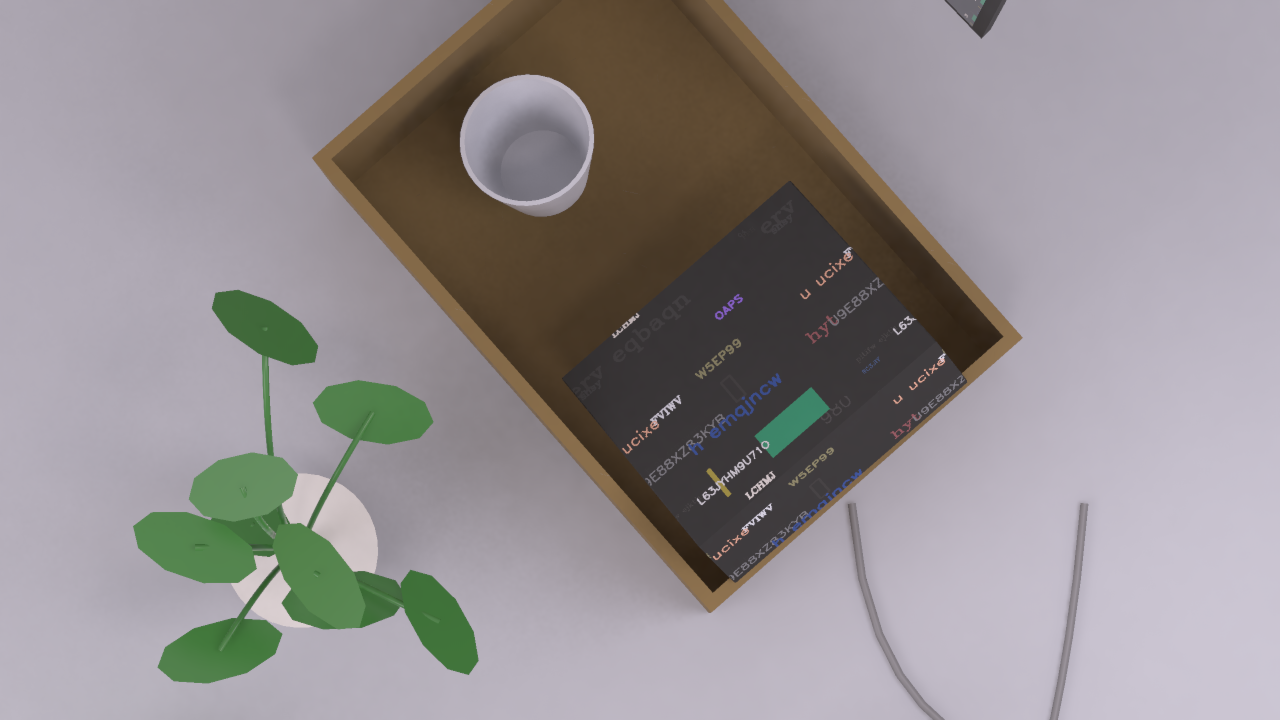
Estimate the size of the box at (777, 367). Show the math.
Real size ~ 19.2 cm
Edges: (646, 482), (879, 280)
Size in pixels = sqrt((879 - 646)**2 + (482 - 280)**2) = 308 px
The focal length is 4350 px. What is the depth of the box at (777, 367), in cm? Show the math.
Depth = focal length * real size / size in pixels = 4350 * 19.2 / 308 = 271.2 cm
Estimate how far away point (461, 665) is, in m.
2.624
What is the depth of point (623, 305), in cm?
289.5
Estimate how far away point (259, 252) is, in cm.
290.2
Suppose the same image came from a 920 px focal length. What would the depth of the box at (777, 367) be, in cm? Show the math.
Depth = focal length * real size / size in pixels = 920 * 19.2 / 308 = 57.4 cm
